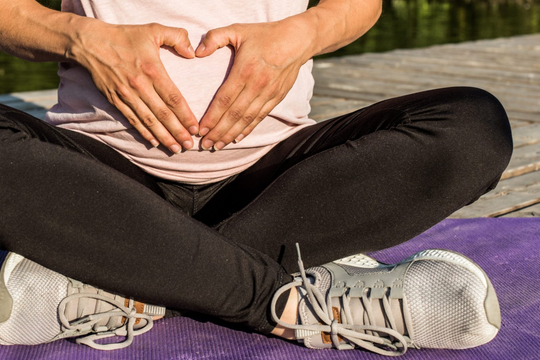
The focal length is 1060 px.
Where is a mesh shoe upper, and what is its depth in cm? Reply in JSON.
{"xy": [395, 303], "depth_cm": 107.2}
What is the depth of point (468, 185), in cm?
110.4
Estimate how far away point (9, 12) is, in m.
1.17
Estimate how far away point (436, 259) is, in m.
1.08
